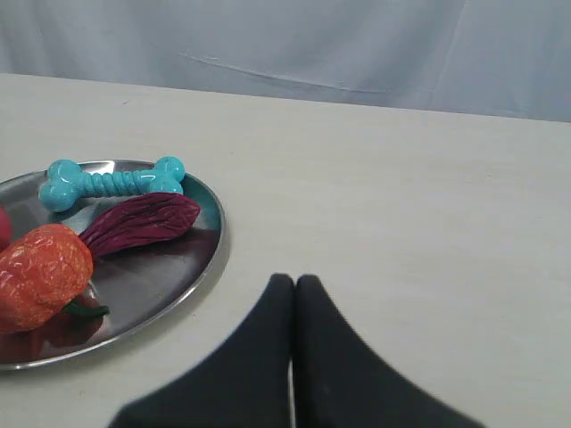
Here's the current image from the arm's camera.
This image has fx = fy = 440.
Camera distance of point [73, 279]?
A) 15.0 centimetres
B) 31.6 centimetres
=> B)
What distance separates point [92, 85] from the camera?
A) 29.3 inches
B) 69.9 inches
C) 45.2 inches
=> A)
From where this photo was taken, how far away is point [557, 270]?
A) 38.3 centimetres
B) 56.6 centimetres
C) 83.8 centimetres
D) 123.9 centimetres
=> A)
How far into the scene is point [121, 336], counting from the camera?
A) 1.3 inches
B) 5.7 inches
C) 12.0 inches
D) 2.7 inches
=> C)
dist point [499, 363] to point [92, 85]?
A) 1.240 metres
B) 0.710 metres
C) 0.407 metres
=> B)
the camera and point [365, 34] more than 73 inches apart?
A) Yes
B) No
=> B)
